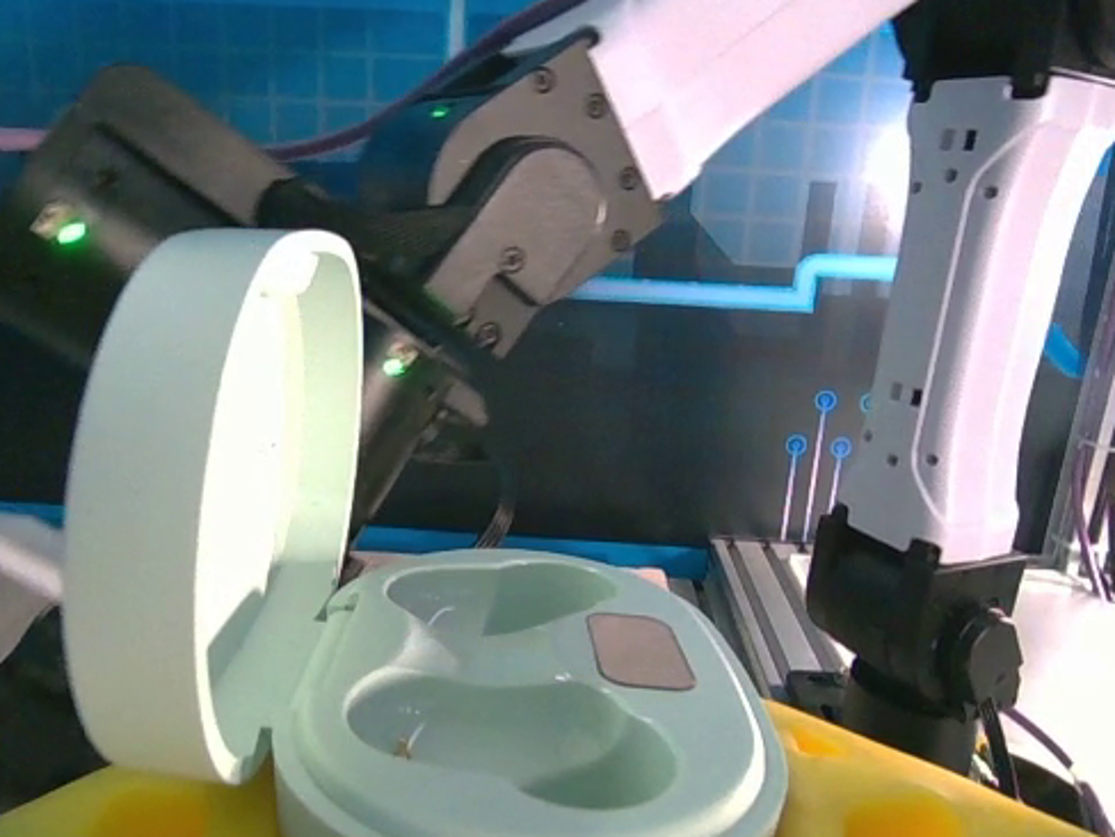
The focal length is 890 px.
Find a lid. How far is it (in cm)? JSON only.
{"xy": [186, 627], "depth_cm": 6.3}
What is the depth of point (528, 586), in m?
0.098
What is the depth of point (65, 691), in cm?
19.4
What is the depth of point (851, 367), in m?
0.708
